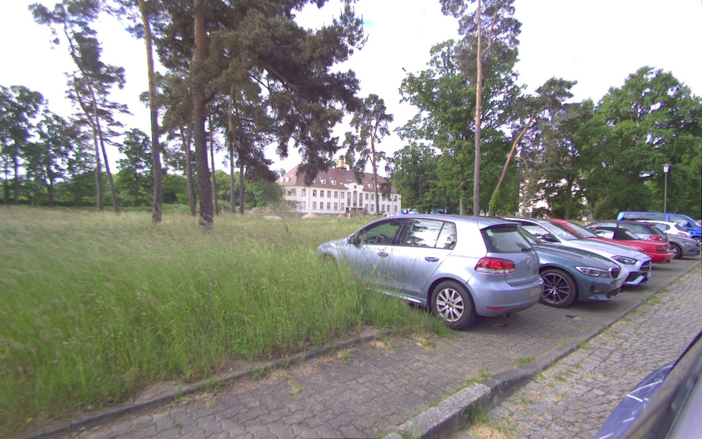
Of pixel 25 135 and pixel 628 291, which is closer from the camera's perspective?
pixel 628 291

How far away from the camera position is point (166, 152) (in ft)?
167

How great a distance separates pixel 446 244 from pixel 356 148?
60.1 metres

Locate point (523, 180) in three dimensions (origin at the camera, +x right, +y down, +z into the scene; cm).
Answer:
(2476, -461, 5083)

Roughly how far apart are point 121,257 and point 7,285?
963 millimetres

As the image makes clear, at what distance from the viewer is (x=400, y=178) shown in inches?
3055

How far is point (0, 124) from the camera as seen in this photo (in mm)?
69431

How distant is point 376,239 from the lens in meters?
5.41

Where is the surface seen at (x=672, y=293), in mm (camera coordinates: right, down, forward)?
(6898, 1586, 7684)

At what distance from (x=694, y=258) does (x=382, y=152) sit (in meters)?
51.3

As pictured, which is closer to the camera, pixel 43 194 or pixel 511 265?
pixel 511 265

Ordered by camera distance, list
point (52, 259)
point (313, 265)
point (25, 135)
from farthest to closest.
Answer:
point (25, 135) > point (313, 265) > point (52, 259)

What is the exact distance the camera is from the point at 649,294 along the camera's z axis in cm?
728

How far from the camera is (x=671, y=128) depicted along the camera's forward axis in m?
55.8

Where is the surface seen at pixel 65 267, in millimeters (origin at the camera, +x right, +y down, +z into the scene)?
(-2284, 413, 2951)

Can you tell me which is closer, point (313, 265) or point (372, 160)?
point (313, 265)

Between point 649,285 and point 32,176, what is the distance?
10249 cm

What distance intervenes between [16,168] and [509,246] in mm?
98399

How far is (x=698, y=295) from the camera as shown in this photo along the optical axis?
24.3 feet

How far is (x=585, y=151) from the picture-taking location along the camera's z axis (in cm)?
5697

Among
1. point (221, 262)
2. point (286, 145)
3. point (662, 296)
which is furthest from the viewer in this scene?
point (286, 145)

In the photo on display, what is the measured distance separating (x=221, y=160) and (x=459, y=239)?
947 cm

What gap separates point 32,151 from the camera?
77043mm
